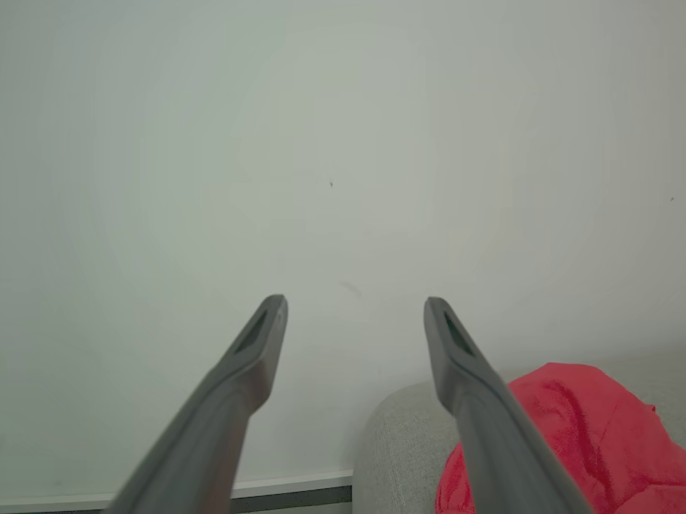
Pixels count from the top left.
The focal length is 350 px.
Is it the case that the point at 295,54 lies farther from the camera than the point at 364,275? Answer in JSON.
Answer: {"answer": false}
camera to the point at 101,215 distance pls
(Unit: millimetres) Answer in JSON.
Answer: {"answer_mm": 507}
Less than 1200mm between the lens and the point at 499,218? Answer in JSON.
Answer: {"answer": true}
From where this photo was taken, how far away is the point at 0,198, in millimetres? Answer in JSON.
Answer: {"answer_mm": 492}
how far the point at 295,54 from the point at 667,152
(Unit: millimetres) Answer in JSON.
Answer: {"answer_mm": 581}
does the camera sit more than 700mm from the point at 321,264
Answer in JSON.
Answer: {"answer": false}
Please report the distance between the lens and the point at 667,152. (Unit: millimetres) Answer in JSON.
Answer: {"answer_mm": 521}
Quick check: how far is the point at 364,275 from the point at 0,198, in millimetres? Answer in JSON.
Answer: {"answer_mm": 530}
